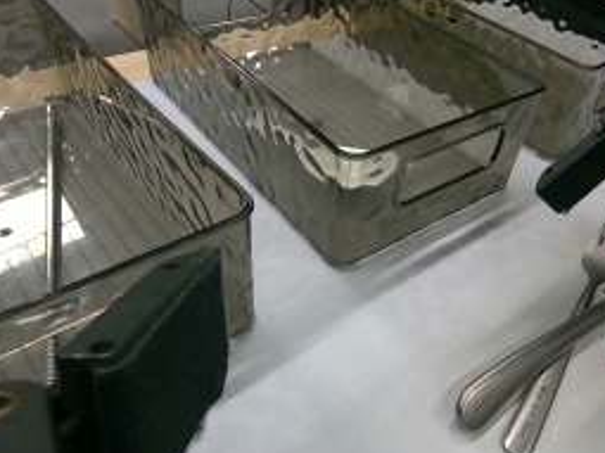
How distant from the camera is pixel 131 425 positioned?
66 mm

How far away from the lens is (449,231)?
0.307 meters

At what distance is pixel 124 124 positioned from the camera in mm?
306

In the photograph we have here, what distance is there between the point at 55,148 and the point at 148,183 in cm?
8.5

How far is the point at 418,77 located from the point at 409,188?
0.331 ft

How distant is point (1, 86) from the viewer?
0.378m

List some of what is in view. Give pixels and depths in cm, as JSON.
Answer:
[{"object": "fork", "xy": [601, 262], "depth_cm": 28.6}, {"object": "rods", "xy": [53, 193], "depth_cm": 32.2}]

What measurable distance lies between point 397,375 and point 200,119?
0.746 ft

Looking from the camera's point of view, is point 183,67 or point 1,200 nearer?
point 1,200

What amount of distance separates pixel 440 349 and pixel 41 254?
0.688 ft

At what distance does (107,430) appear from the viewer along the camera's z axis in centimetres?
6.6

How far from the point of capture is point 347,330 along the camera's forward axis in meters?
0.252

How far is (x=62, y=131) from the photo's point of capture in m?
0.370

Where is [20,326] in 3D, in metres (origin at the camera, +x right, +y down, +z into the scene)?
(-0.085, 0.031, 0.169)

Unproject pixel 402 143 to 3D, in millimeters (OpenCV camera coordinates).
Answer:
(48, -39, 240)

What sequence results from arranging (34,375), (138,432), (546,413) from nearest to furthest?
(138,432)
(34,375)
(546,413)

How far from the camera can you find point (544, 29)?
1.581 feet
